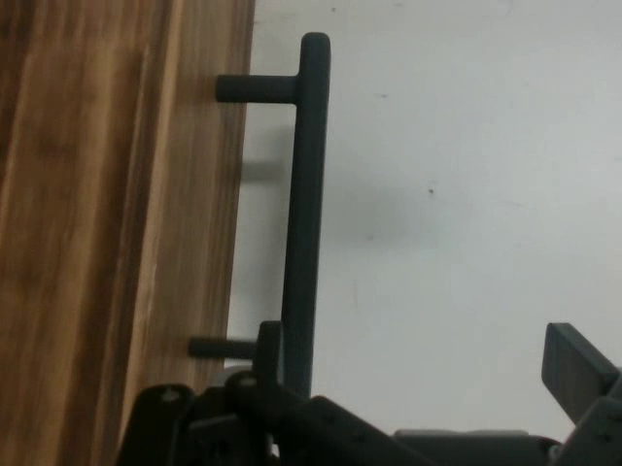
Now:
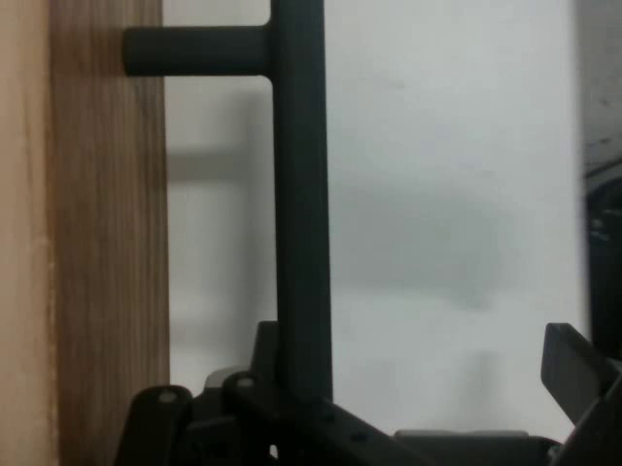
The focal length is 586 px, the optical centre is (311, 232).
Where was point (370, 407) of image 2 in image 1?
out of view
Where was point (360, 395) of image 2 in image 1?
out of view
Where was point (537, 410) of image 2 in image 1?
out of view
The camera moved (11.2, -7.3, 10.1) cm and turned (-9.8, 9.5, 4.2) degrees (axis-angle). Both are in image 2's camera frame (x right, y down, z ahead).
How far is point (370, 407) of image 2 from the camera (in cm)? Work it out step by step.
Same point in image 1: out of view, so can't triangulate
Estimated depth: about 24.6 cm
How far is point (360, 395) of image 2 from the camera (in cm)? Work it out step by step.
Same point in image 1: out of view, so can't triangulate
Estimated depth: about 24.6 cm
